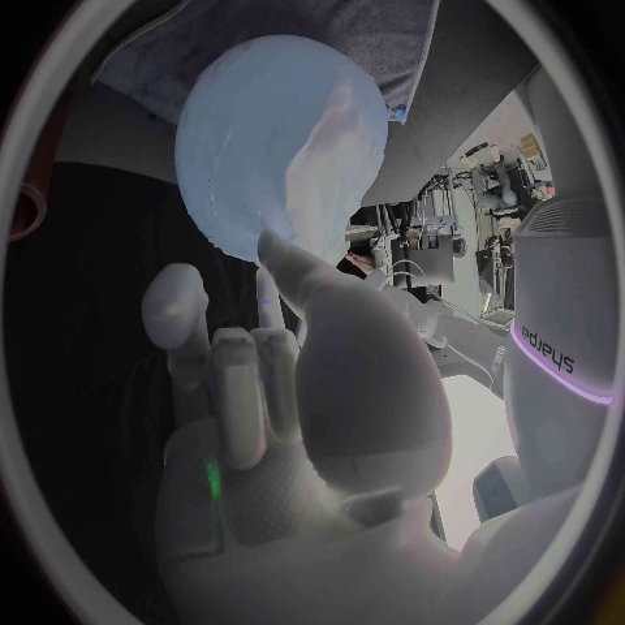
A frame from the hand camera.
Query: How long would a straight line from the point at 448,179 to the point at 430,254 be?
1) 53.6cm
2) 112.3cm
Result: 1
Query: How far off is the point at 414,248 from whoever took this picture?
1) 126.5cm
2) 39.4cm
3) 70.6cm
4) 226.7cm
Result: 1
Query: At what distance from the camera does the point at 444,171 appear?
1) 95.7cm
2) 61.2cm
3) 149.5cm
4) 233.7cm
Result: 1
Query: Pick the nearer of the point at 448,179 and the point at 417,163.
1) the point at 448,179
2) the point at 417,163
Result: 2
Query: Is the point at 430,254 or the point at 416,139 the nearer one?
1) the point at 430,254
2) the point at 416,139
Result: 2
